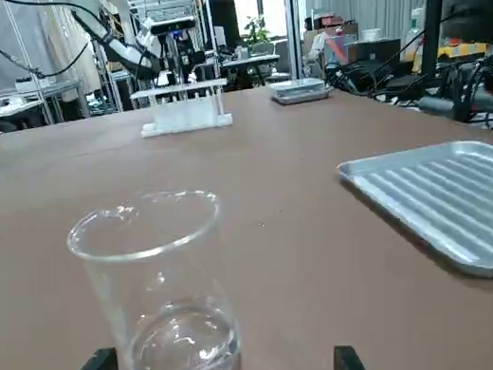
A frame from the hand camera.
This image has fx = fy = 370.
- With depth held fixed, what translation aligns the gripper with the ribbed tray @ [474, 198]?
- right: 23.2 cm and up: 5.1 cm
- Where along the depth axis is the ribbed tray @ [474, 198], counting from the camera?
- approx. 36.3 cm
